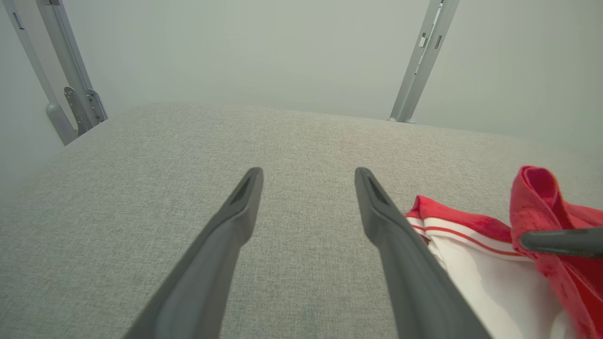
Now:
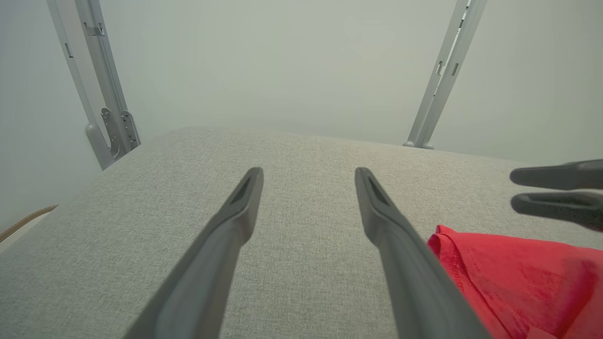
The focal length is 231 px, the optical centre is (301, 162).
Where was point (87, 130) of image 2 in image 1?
[48, 110]
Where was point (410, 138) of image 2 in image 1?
[392, 114]
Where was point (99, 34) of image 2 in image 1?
[54, 3]
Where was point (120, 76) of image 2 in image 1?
[82, 51]
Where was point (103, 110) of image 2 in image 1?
[66, 89]
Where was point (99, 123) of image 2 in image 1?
[61, 102]
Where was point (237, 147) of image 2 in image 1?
[207, 122]
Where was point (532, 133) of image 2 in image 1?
[512, 108]
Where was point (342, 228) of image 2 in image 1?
[316, 201]
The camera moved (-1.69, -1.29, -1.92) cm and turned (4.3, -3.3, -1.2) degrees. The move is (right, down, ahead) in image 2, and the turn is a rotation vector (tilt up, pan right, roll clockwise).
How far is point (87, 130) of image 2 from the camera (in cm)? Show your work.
In image 1: (48, 110)
Lens distortion: too large to triangulate
Estimated depth ≈ 64.0 cm
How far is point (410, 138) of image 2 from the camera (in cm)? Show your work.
In image 1: (392, 114)
Lens distortion: small
With the camera's turn undone = (392, 114) rotated by (-4.3, 3.3, 1.2) degrees = (407, 133)
Parallax in y = 133 - 138 = -5 px, too small to triangulate
Estimated depth ≈ 79.1 cm
